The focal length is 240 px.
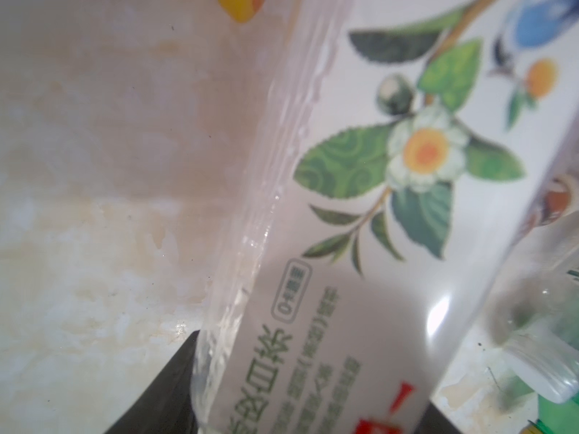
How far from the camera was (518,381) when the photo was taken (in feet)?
0.82

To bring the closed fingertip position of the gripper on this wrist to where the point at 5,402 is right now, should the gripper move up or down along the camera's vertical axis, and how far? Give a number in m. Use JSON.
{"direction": "down", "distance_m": 0.062}

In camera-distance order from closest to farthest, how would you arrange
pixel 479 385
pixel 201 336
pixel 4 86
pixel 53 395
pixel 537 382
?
pixel 201 336, pixel 4 86, pixel 53 395, pixel 537 382, pixel 479 385

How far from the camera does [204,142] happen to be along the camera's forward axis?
143 millimetres

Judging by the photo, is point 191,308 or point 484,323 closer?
point 191,308

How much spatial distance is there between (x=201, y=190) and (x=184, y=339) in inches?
3.81

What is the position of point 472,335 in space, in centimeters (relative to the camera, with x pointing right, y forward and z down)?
(16.0, 22.4, 9.8)

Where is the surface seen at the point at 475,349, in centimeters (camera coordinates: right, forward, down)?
(16.5, 22.8, 11.1)

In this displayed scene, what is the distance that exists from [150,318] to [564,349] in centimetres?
29.9

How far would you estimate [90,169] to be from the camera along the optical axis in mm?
133

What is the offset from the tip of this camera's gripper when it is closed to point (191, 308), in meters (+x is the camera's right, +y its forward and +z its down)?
(-0.062, 0.065, 0.010)

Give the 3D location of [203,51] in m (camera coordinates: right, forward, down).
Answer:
(-0.050, 0.133, -0.089)

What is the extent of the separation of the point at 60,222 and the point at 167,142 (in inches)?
2.96

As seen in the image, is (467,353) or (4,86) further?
(467,353)

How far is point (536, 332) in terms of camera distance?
0.21 m

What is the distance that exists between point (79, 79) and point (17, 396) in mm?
187

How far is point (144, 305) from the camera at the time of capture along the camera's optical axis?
0.15 m

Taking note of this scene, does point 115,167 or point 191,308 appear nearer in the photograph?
point 115,167

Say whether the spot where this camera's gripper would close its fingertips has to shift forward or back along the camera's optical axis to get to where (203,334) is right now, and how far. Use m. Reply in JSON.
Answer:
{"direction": "back", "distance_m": 0.018}

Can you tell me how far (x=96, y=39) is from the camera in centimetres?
12.1

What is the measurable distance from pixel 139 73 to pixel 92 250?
0.10 meters

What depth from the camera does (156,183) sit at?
14.2cm

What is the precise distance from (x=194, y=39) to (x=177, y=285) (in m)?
0.14

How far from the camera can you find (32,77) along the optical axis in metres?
0.12

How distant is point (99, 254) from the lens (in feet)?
0.47

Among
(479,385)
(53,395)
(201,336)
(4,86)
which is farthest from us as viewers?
(479,385)

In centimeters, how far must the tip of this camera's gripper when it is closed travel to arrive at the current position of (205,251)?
8.2
